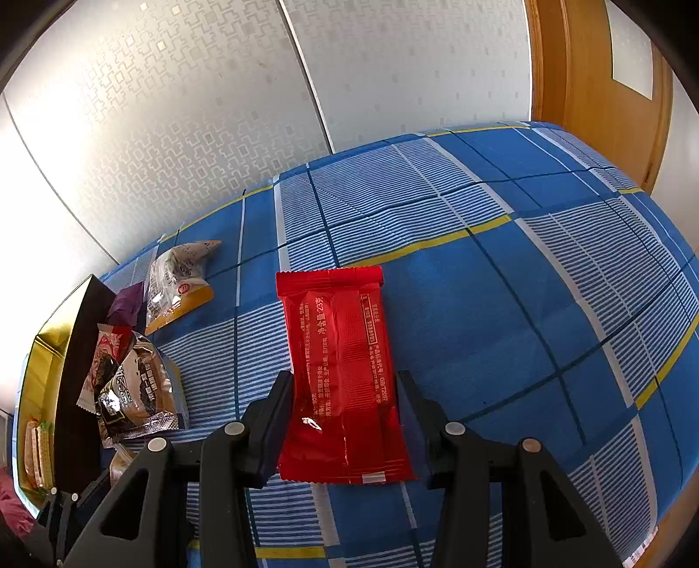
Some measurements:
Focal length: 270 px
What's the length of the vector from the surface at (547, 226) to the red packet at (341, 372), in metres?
0.182 metres
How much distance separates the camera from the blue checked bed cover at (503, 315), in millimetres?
129 millimetres
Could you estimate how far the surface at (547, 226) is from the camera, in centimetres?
15.3 centimetres
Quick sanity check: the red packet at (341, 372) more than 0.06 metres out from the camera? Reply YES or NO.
YES
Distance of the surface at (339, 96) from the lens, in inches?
10.1 inches
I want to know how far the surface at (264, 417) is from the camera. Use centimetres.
8.2 centimetres
